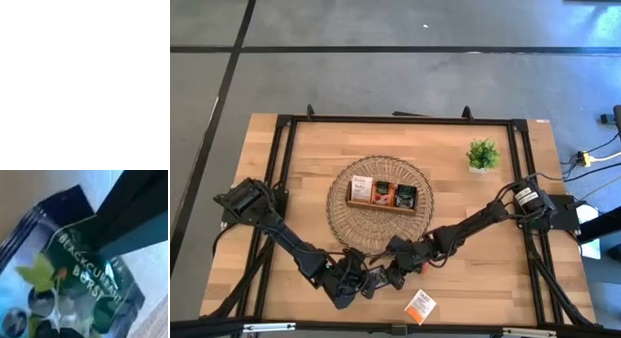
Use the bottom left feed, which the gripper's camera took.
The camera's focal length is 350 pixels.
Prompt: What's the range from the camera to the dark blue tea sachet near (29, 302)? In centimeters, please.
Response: 10.5

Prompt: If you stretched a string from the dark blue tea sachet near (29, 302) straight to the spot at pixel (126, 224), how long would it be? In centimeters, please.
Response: 4.6

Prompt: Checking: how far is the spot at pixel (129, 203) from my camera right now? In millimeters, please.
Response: 129

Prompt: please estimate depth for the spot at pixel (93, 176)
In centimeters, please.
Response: 15.0

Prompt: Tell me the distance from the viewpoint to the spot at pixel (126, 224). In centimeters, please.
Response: 12.8

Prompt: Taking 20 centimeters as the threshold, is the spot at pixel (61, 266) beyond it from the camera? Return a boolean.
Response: False

